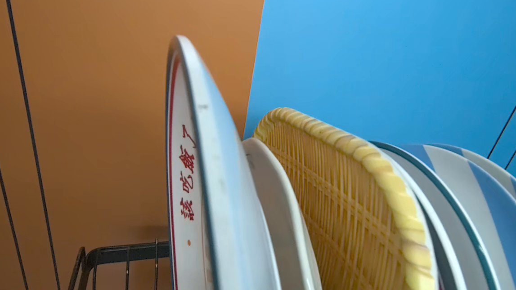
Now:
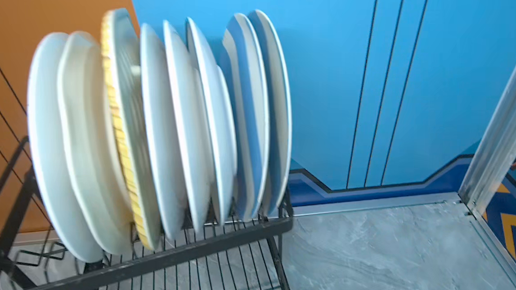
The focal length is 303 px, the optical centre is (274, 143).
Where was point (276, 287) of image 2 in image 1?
out of view
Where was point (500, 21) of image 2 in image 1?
out of view
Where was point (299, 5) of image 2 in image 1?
[429, 124]
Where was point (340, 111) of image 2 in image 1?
hidden
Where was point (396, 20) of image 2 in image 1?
[512, 155]
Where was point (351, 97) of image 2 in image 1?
hidden
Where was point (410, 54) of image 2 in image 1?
hidden
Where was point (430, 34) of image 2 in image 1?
out of view
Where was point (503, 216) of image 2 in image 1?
out of view
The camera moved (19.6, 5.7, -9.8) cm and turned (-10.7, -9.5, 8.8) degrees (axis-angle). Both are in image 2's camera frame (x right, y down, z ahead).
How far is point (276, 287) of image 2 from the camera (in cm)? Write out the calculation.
Same point in image 1: out of view, so can't triangulate
Depth ≈ 47.6 cm
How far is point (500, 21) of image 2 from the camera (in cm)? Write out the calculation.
Same point in image 1: out of view, so can't triangulate
Depth ≈ 44.9 cm
